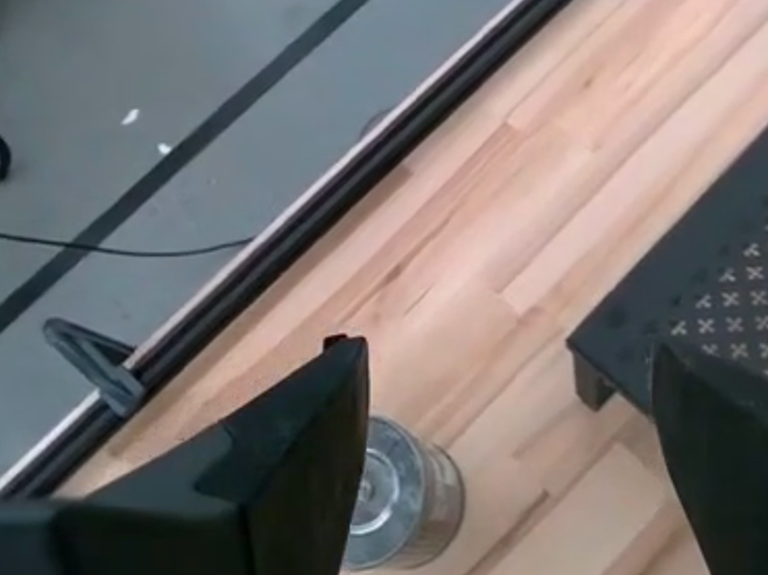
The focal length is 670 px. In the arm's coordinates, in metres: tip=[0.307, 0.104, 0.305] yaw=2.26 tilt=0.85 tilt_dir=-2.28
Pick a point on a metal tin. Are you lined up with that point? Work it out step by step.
Metal tin: at (404, 522)
Going straight down, the gripper lands at: (579, 542)
Gap right in the image ≈ -0.081 m
Gap up in the image ≈ 0.003 m
Image right, in the arm's axes = (cos(yaw), sin(yaw)) = (cos(2.26), sin(2.26)) = (-0.636, 0.772)
Image up, in the arm's axes = (-sin(yaw), cos(yaw)) = (-0.772, -0.636)
Move = gap right * image right + gap up * image up = -0.081 * (-0.636, 0.772) + 0.003 * (-0.772, -0.636) = (0.049, -0.064) m
New position = tip + move = (0.307, 0.104) + (0.049, -0.064) = (0.356, 0.040) m
Distance to move = sqrt(0.049^2 + (-0.064)^2) = 0.081 m
Lined up (within 0.02 m)? 0.081 >= 0.02, so no
